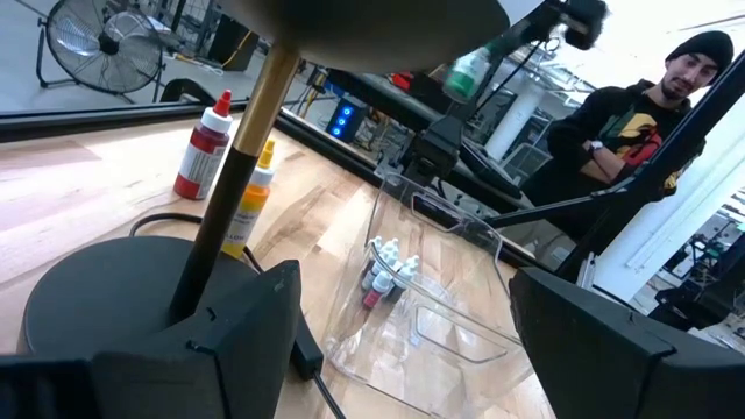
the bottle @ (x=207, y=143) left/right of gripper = Left.
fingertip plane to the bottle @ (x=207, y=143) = 0.30 metres.
